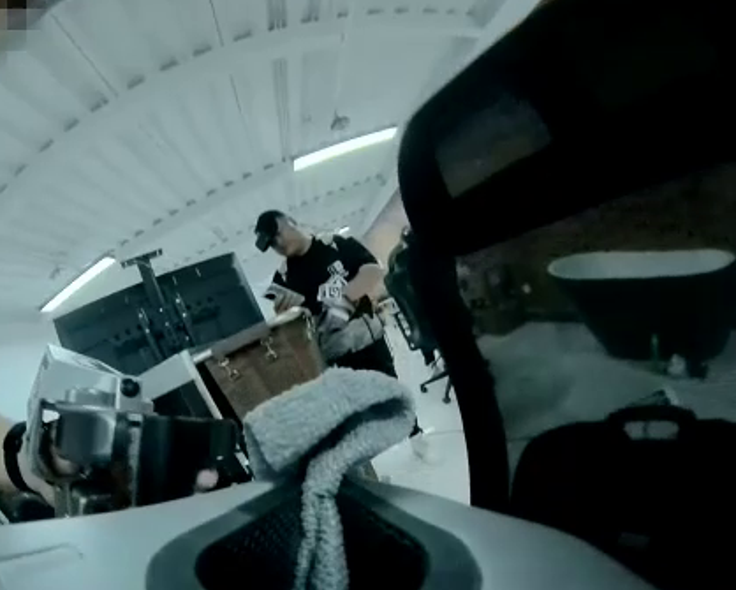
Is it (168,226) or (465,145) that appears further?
(168,226)

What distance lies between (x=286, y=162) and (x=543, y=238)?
139.98 inches

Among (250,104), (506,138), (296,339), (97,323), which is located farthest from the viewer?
(250,104)

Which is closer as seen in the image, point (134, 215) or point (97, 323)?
point (97, 323)

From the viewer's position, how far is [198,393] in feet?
1.831

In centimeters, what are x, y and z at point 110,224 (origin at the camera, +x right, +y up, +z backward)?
(-273.5, 91.0, -212.3)

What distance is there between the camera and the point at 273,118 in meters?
2.350

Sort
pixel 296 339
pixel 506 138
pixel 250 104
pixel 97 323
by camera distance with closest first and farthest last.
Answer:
pixel 506 138 < pixel 296 339 < pixel 97 323 < pixel 250 104

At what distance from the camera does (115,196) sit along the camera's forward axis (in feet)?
6.168

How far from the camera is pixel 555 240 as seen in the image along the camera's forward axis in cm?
24.3

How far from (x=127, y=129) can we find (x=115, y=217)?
1.194 m

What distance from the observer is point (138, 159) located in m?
1.741

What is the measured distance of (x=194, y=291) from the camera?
1.450 m

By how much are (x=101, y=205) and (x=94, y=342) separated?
1.764 meters

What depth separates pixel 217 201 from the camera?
2943 mm

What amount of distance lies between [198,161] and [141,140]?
680 millimetres

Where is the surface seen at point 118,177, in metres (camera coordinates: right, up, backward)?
(-2.141, 1.178, -1.733)

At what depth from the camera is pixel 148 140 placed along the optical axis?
1.658m

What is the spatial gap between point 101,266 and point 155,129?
1558mm

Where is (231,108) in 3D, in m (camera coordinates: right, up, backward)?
(-1.086, 1.656, -1.934)

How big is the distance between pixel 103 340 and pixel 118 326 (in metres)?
0.126

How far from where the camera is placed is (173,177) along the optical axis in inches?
87.80

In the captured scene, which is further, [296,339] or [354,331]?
[354,331]
